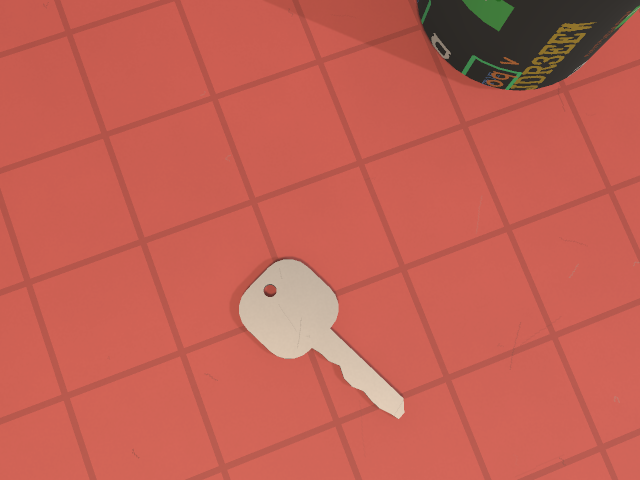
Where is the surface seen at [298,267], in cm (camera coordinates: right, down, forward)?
(-0.7, 0.8, 23.9)

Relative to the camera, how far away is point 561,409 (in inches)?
9.41

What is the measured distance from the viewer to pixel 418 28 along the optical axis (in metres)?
0.258

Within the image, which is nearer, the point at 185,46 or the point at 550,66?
the point at 550,66

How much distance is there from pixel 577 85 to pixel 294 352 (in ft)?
0.417

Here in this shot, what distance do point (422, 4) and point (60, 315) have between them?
147 mm

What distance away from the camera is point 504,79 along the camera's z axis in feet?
0.793

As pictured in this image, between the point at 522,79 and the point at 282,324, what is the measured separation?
0.344 ft

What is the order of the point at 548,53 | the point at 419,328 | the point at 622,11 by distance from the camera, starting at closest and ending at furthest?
the point at 622,11 → the point at 548,53 → the point at 419,328

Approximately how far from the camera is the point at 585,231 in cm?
24.9

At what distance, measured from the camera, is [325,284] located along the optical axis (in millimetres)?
239

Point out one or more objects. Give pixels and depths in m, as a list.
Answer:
- key (308,327): 0.236 m

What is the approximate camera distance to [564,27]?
20.4cm

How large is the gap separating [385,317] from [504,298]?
3.8 centimetres

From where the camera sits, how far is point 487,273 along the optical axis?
0.245 metres

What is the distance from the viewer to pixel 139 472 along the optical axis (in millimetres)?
229

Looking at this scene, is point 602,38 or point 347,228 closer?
point 602,38

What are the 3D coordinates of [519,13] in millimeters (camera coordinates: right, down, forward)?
(52, -59, 203)
